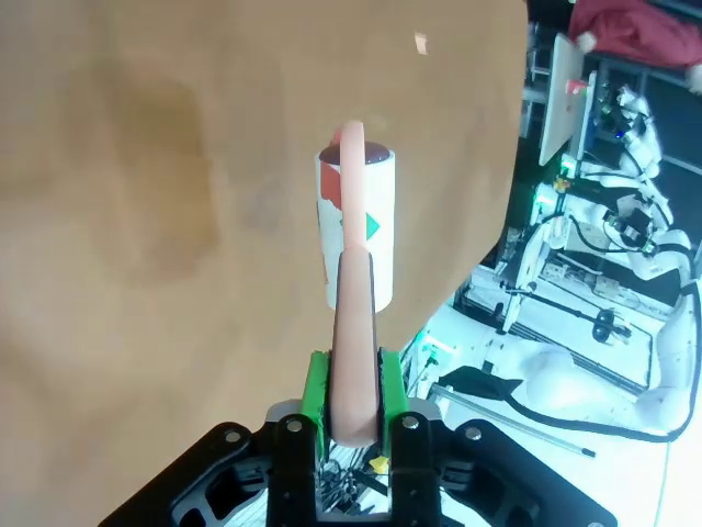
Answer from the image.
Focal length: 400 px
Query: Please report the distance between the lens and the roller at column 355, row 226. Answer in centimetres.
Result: Looks like 18 centimetres.
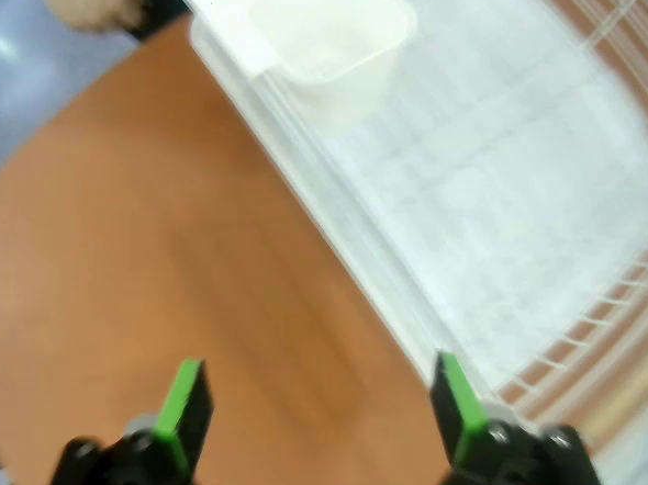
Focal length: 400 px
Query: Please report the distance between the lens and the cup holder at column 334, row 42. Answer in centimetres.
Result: Looks like 33 centimetres.
